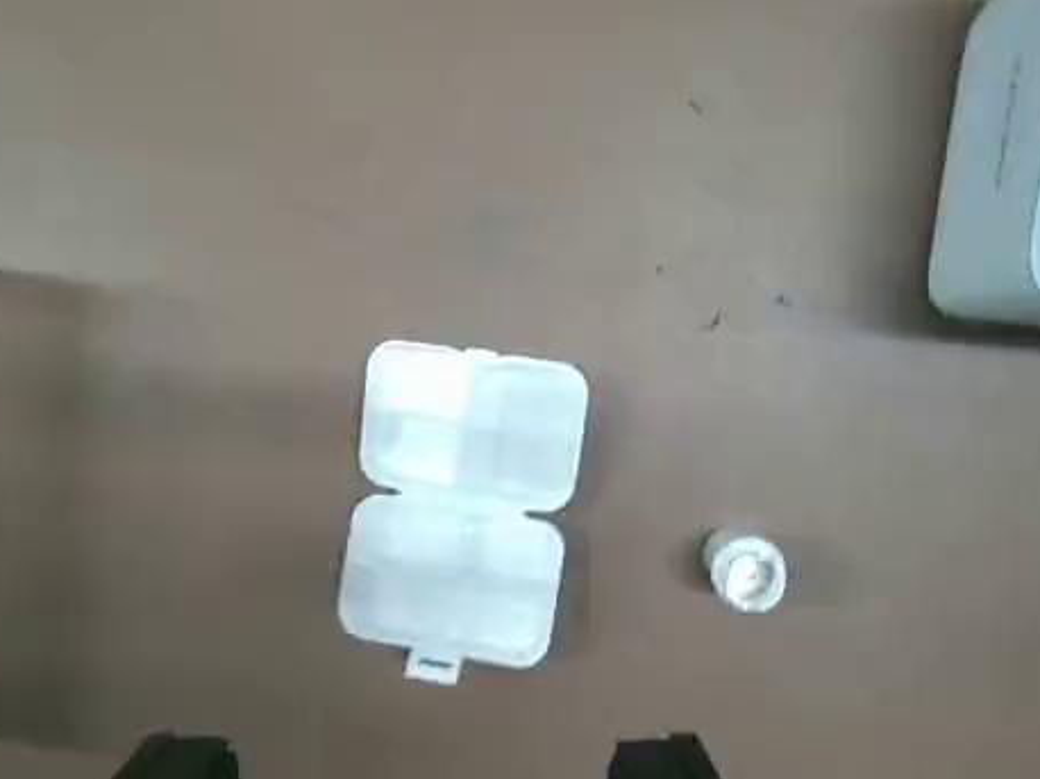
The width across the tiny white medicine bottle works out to 3.8cm.
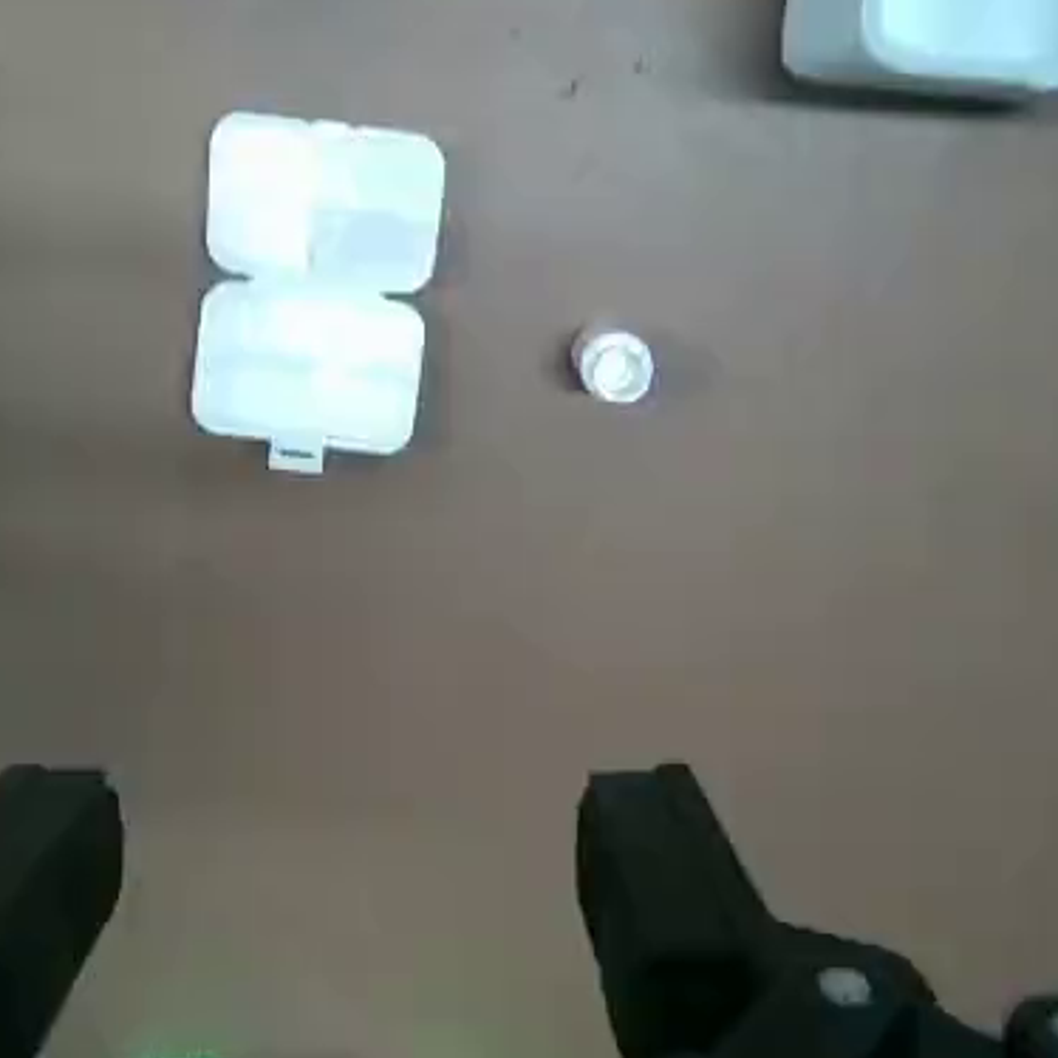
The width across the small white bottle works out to 3.8cm.
